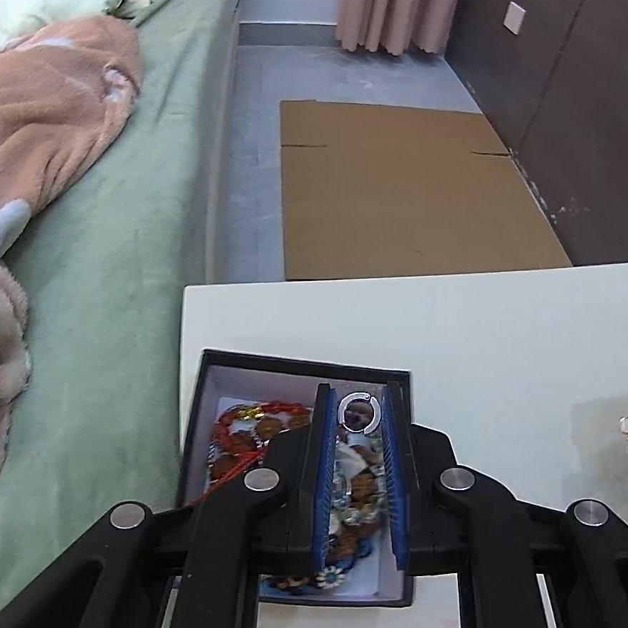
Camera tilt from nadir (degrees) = 32
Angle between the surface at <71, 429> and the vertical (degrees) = 90
